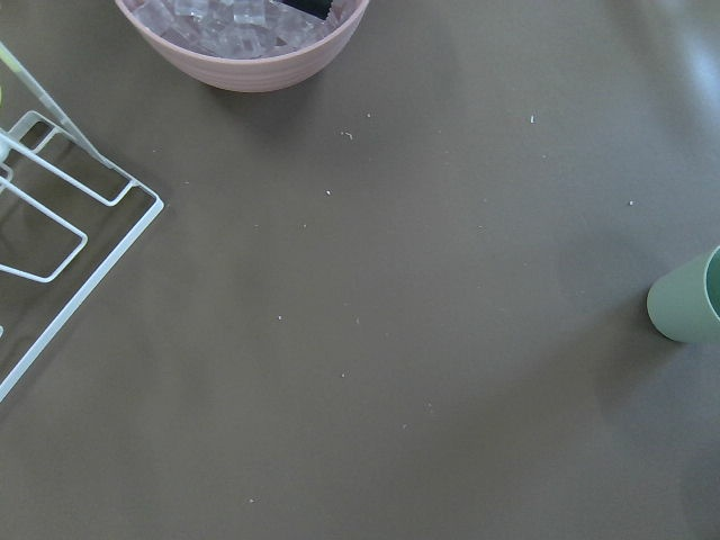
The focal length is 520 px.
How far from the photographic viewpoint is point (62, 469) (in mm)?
365

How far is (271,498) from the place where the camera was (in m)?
0.37

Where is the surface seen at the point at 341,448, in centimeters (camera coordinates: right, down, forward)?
(-1.4, 12.9, 38.6)

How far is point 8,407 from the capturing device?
37.1 cm

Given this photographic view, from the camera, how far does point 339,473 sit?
15.04 inches

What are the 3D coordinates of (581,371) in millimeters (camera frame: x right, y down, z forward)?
(176, 79, 417)

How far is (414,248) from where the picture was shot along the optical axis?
0.43 meters

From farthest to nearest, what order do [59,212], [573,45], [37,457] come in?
[573,45] > [59,212] > [37,457]

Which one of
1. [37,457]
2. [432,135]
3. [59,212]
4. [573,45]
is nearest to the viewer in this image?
[37,457]

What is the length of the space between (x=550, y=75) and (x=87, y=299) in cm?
43.8

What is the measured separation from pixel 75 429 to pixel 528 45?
0.49 meters

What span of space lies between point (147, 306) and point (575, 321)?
338 millimetres

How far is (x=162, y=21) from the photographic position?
1.272 feet

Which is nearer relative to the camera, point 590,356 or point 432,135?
point 590,356

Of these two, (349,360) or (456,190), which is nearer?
(349,360)

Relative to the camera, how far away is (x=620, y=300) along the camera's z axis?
434mm

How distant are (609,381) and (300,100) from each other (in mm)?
344

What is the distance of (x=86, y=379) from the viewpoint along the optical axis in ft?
1.25

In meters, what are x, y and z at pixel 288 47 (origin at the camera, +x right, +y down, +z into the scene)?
(-0.057, -0.178, 0.413)

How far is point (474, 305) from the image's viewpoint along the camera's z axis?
1.382 ft

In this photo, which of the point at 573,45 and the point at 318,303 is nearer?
the point at 318,303

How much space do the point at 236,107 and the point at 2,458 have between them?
12.45 inches

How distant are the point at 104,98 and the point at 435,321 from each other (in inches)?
12.92
